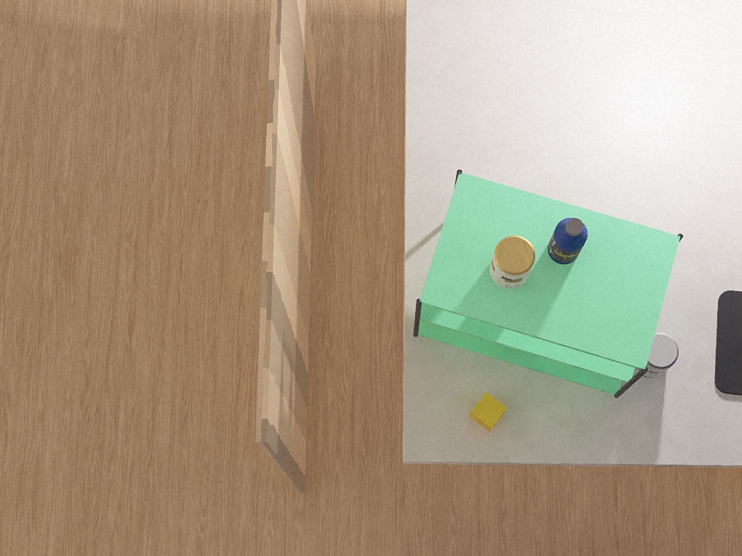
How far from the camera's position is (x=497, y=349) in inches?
102.84

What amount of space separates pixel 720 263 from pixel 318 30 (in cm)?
139.0

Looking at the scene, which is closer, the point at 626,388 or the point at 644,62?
the point at 626,388

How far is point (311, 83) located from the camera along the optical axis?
331.6 cm

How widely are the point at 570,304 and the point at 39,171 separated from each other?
1.697m

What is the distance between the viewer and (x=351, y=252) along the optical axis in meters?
3.346

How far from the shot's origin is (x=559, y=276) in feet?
7.726

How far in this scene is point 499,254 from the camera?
7.391 ft

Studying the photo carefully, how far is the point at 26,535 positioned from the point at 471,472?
44.56 inches

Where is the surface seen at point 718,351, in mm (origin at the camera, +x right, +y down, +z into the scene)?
(720, 153, 2609)

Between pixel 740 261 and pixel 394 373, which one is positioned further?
pixel 394 373

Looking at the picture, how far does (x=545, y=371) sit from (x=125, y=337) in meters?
1.220

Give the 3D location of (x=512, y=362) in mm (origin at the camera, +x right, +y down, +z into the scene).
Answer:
(292, 175, 2606)

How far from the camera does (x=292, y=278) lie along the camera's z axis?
272.5 cm

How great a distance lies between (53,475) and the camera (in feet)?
10.524

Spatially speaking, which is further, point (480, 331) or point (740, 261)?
point (740, 261)

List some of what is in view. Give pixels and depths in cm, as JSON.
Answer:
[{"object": "bottle", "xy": [567, 240], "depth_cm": 224.6}]

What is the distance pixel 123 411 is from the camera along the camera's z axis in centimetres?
324.7
